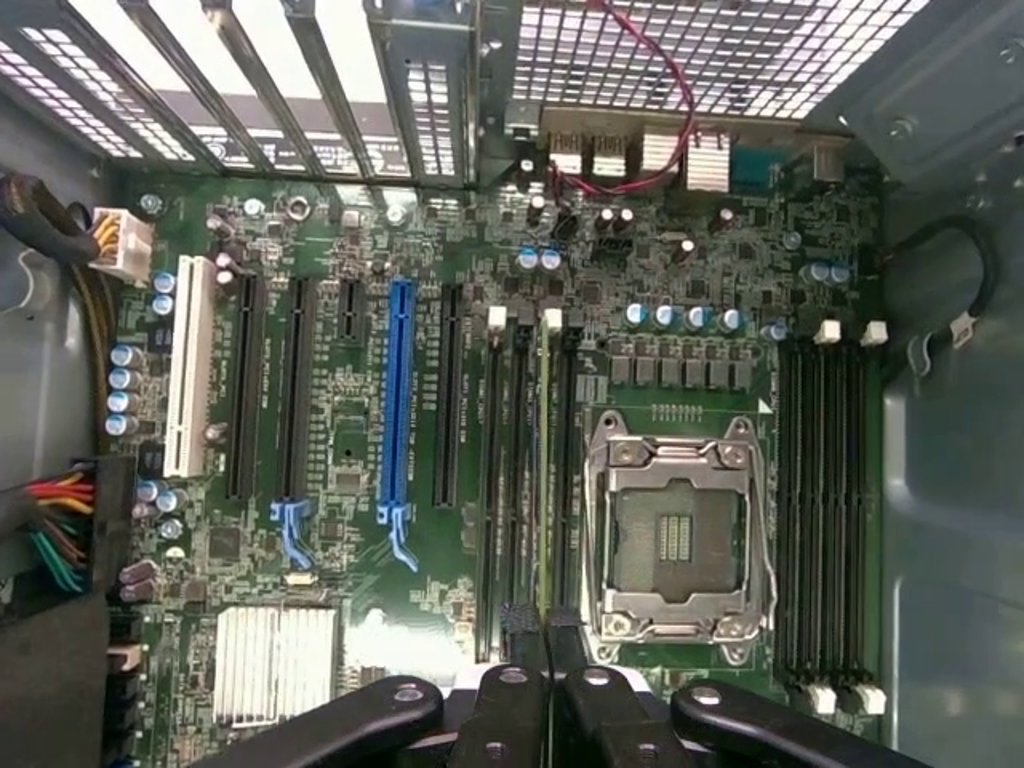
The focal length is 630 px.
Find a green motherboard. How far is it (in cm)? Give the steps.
Pixel: (450, 375)
Edge pixels: (140, 472), (877, 472)
Size in the image = 877 - 140 = 737 px
Actual size ≈ 30.7 cm
Depth = focal length · actual size / size in the image = 630 · 30.7 / 737 = 26.2 cm
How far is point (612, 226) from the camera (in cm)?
26.9
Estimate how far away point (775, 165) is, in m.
0.27
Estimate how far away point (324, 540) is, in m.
0.26
